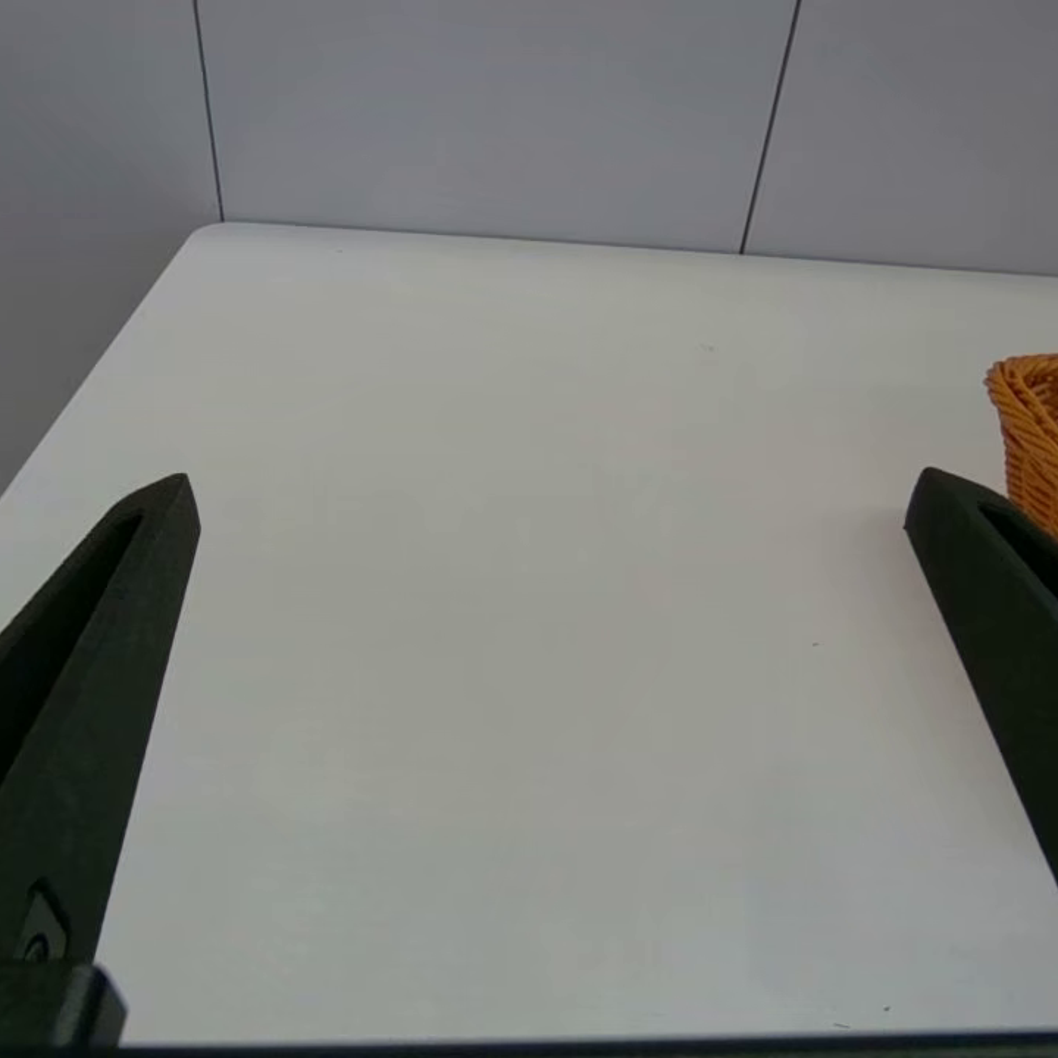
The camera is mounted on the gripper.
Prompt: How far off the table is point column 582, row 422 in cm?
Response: It's 0.0 cm up.

